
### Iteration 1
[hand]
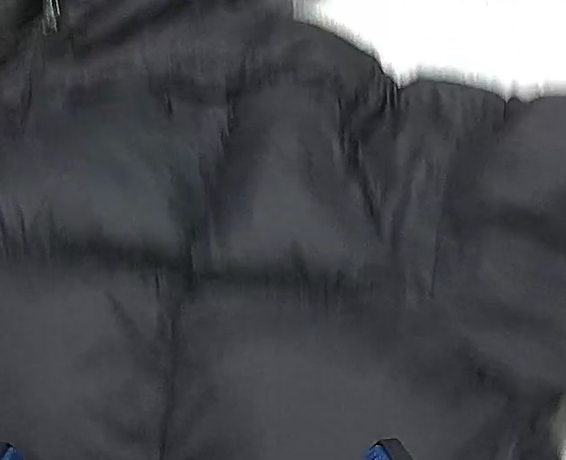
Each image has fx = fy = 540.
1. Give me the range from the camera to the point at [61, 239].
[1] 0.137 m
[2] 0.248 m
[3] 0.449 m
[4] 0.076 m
2
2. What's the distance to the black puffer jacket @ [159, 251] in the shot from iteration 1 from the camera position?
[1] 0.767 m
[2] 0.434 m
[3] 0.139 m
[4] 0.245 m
4
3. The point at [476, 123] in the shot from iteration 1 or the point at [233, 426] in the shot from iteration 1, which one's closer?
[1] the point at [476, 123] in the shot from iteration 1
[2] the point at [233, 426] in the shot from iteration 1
2

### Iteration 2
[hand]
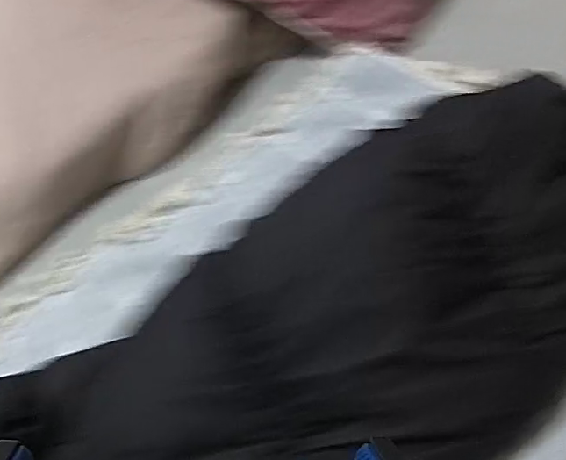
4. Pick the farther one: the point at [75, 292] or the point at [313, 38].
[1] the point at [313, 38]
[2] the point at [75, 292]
1

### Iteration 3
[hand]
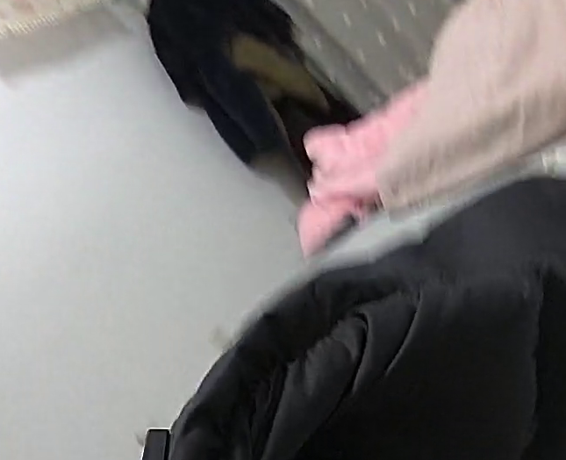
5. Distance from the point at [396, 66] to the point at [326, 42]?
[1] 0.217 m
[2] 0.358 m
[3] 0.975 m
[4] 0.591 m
2
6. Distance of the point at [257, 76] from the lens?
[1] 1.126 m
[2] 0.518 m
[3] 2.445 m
3
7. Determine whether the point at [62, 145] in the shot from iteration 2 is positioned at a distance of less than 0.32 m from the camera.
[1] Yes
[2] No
2
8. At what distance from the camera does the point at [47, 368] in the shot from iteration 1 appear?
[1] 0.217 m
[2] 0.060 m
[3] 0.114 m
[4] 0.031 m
1
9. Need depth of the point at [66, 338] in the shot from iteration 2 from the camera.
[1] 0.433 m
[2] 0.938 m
1
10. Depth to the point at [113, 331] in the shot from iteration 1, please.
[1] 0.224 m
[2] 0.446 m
1
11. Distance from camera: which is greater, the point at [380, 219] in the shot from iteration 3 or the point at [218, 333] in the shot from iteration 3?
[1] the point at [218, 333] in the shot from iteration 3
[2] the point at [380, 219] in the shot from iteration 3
1
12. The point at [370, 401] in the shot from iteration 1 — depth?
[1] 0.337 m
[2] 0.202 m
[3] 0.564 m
2
